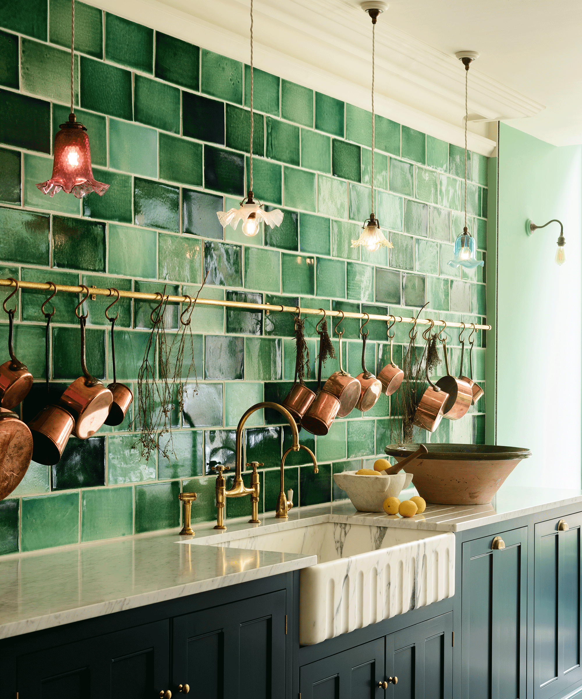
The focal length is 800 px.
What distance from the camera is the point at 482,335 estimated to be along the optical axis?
406cm

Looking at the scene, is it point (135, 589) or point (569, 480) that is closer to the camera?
point (135, 589)

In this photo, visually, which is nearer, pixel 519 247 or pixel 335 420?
pixel 335 420

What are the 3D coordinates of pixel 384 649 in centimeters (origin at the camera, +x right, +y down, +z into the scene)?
(27, 86, 230)

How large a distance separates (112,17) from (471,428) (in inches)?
101

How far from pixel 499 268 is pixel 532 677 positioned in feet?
6.53

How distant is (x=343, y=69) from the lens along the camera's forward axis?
10.4 ft

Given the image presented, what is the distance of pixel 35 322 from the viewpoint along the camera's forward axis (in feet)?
6.89

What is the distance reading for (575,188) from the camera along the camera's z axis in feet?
16.1

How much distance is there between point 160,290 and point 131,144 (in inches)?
17.3

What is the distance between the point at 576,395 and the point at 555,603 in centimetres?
196

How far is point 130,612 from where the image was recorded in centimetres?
163

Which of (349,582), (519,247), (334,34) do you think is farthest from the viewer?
(519,247)

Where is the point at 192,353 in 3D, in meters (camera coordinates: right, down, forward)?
(-0.31, 0.01, 2.53)

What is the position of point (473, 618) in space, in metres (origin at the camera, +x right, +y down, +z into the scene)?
(0.62, 0.91, 2.71)

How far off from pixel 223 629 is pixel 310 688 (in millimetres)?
390

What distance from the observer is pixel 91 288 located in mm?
2127

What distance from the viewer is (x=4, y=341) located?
2033 mm

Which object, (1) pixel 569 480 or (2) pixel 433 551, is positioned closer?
(2) pixel 433 551

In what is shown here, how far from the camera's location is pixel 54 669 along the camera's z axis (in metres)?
1.51

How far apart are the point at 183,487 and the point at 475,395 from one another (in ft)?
5.71

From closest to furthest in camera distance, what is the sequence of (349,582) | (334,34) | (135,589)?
(135,589), (349,582), (334,34)

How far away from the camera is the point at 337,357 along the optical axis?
3.09 meters
